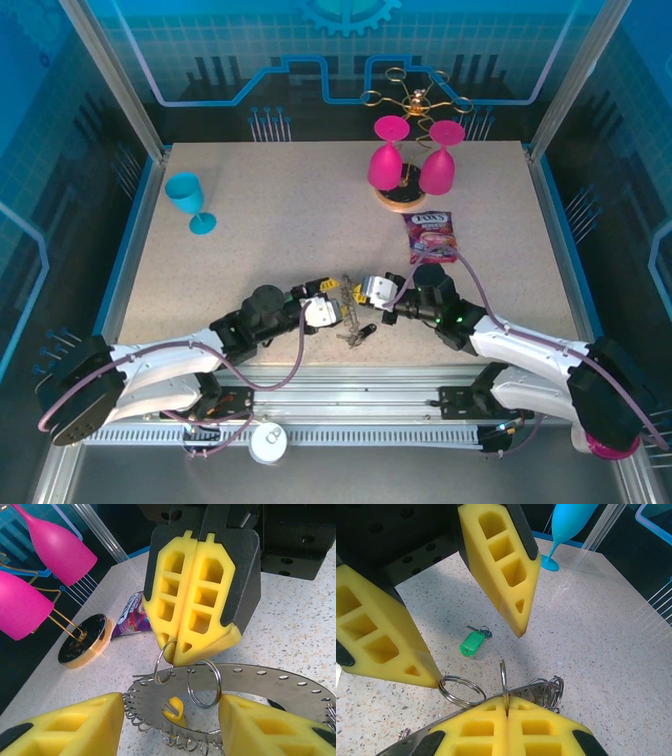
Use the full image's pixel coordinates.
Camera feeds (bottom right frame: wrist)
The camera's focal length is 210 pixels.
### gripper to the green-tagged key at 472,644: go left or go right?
The green-tagged key at 472,644? left.

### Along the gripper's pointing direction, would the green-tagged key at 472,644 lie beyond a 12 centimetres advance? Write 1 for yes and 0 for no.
1

